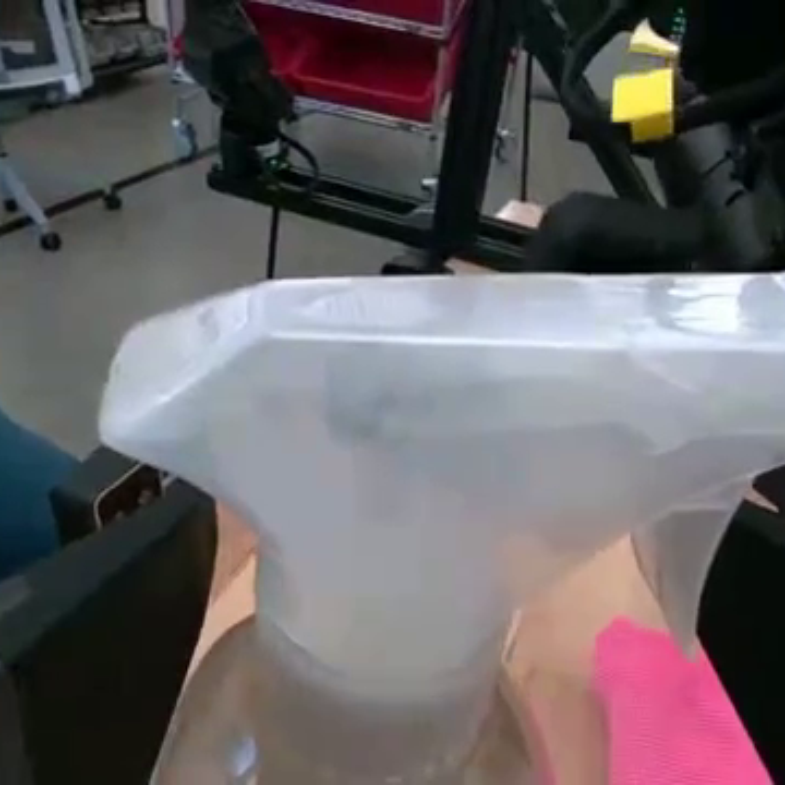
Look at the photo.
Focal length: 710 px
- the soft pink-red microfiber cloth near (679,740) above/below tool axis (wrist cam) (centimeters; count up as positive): -19.1
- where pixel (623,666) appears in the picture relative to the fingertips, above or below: below
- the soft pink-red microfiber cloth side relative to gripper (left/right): right
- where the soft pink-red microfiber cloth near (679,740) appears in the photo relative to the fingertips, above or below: below
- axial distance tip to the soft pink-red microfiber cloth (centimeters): 13.7
